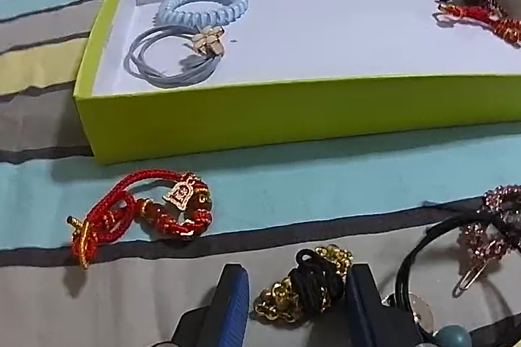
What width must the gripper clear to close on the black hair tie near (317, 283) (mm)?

15 millimeters

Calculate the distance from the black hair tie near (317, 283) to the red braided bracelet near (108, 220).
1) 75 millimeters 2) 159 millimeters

1

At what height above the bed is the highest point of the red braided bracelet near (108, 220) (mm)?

15 millimeters

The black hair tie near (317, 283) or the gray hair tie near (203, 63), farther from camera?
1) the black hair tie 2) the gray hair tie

2

